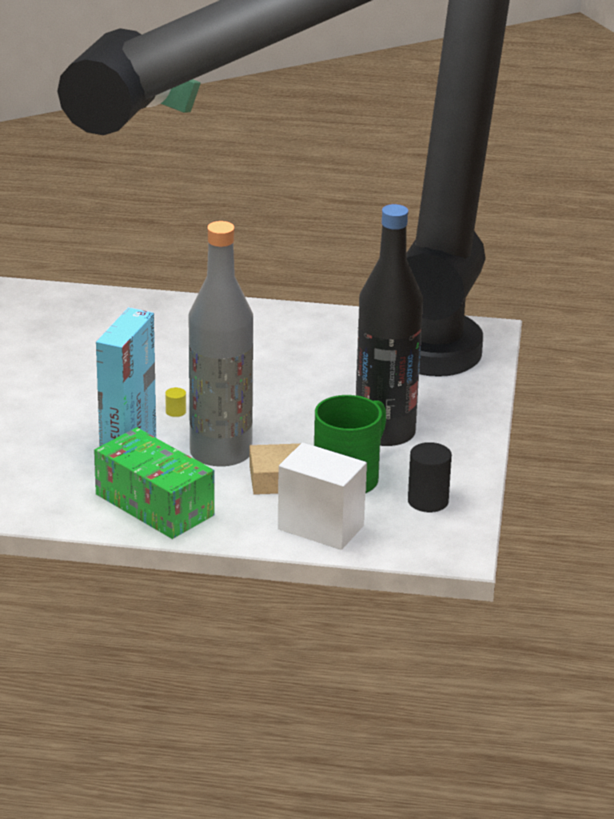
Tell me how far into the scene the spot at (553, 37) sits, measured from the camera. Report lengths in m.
~6.14 meters

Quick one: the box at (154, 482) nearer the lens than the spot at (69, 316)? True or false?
true

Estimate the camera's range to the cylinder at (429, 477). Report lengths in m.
~2.52 meters

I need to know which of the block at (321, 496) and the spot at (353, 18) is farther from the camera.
the spot at (353, 18)

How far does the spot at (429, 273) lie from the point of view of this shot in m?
~2.74 meters

